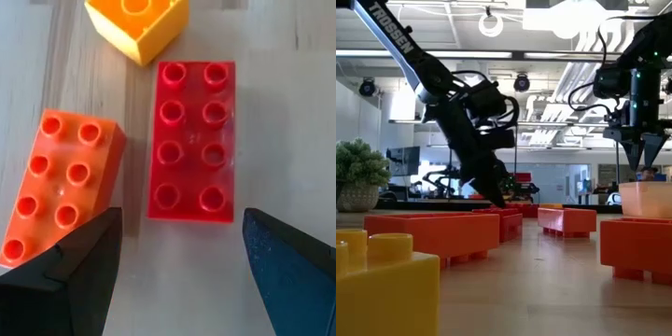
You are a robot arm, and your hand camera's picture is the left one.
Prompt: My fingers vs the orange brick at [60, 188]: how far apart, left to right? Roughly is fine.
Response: 5 cm to the left.

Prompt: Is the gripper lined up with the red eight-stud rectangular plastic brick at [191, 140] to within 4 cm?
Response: Yes.

